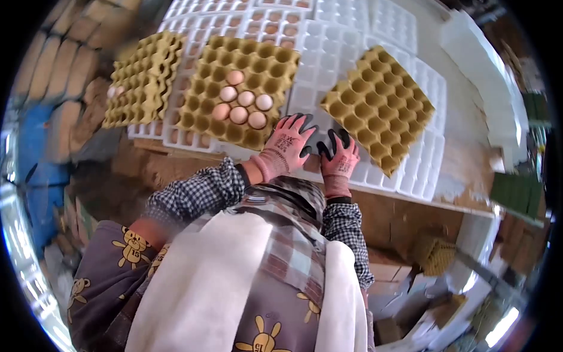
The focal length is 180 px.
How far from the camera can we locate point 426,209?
4.024 ft

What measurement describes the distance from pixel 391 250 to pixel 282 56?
1.600m

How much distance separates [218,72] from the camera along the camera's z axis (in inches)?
16.49

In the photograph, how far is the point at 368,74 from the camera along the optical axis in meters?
0.399

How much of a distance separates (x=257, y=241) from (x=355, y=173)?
0.393 metres

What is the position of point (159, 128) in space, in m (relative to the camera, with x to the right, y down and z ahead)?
(-0.386, -0.151, 0.476)

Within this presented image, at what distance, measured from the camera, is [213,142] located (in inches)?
19.49

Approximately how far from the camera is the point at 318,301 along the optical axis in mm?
167

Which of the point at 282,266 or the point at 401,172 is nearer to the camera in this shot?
the point at 282,266

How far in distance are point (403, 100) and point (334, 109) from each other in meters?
0.218

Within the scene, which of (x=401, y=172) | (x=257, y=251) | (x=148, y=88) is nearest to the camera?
(x=257, y=251)

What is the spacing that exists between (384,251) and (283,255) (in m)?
1.480

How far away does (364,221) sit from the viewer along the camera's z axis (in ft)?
4.520

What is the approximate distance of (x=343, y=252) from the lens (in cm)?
24.1

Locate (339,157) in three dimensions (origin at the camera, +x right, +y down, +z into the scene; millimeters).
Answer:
(132, -42, 404)

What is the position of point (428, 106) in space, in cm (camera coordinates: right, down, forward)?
(45.5, -21.2, 40.0)

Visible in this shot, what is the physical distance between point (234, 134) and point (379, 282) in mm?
1373

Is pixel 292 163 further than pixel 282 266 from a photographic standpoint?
Yes

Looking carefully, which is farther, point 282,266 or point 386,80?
point 386,80

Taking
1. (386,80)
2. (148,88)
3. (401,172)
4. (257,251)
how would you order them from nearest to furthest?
(257,251)
(148,88)
(386,80)
(401,172)

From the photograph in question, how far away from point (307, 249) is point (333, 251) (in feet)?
0.160

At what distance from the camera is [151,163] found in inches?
47.91

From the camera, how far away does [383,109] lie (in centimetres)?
41.7
